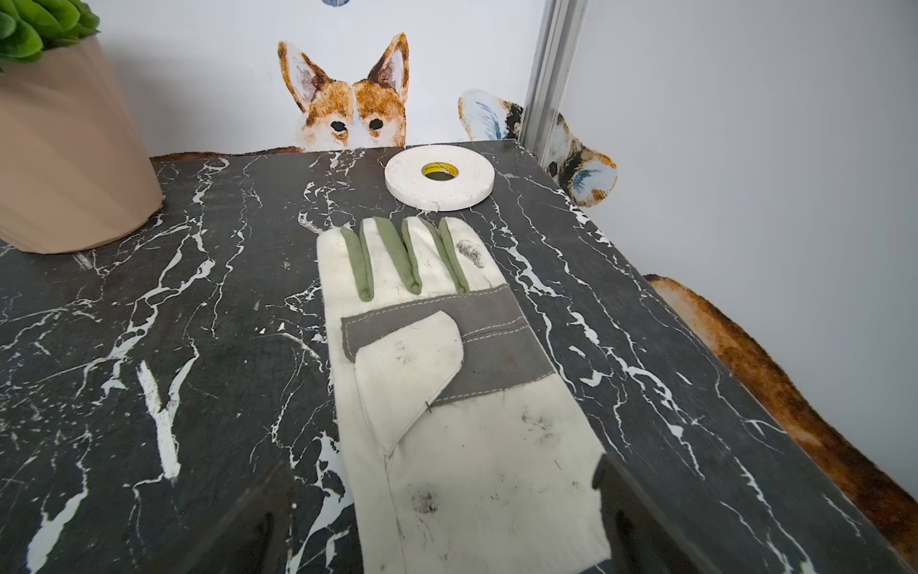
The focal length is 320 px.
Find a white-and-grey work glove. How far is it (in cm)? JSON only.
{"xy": [473, 449], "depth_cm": 17.0}
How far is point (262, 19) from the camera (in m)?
0.329
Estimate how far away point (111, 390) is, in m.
0.186
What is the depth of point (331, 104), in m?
0.394
